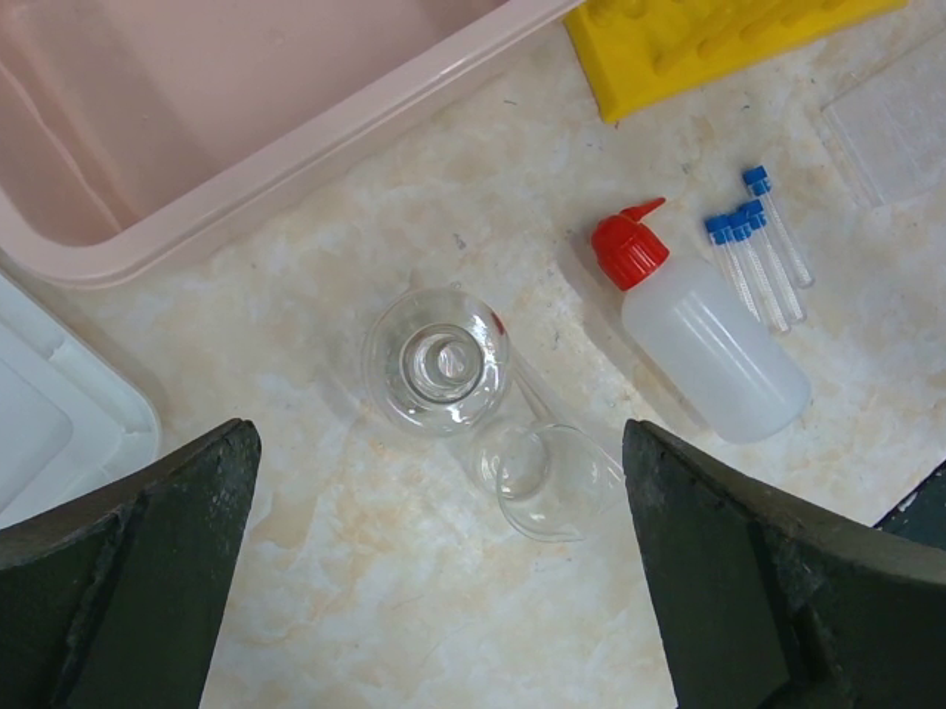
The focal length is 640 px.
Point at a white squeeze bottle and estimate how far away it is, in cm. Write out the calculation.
Position in the image: (711, 347)
Edge pixels: (608, 219), (778, 430)
Size in the image = √((778 - 608)² + (430 - 219)²) = 271 px
Physical size ≈ 15.1 cm
Depth = focal length × physical size / size in the image = 640 × 15.1 / 271 = 35.7 cm
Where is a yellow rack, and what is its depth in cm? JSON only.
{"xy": [655, 45], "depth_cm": 38.3}
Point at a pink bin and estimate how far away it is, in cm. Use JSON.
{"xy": [129, 121], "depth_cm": 34.5}
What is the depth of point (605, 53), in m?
0.38
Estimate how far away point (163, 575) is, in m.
0.10
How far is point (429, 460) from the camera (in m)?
0.37
